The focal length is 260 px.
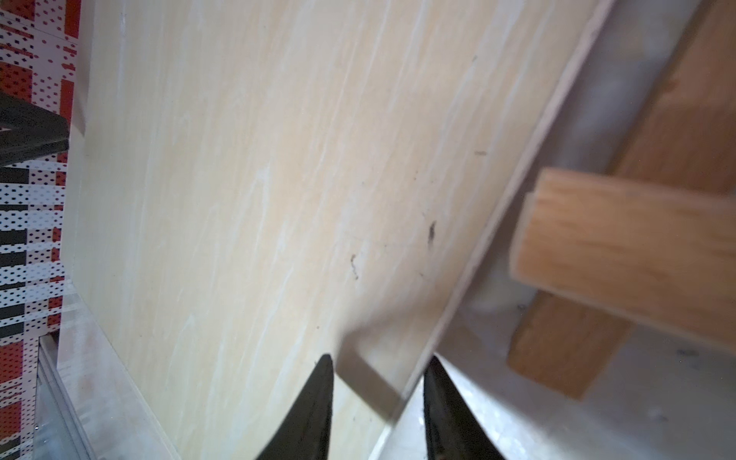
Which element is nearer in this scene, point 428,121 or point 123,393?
point 428,121

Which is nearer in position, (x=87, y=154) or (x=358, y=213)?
(x=358, y=213)

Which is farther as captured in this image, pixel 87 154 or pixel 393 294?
pixel 87 154

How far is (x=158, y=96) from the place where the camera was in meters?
0.16

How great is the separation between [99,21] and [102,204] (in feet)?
0.42

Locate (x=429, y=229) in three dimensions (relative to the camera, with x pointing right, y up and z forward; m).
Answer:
(0.020, -0.001, 0.085)

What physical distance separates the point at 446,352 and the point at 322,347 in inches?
2.01

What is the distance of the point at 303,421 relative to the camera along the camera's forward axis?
0.07 meters

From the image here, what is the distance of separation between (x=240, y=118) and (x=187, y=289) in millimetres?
105

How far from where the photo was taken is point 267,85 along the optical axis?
11.5 centimetres

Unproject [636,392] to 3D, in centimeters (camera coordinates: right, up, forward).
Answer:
(8.1, -4.7, 7.8)

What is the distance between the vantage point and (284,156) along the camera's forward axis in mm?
113

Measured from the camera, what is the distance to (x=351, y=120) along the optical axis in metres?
0.10

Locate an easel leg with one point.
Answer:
(621,246)

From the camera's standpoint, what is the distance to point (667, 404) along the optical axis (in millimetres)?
75

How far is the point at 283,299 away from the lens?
0.12 meters

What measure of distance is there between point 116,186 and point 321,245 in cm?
20.1

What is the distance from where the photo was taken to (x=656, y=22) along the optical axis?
0.07 metres
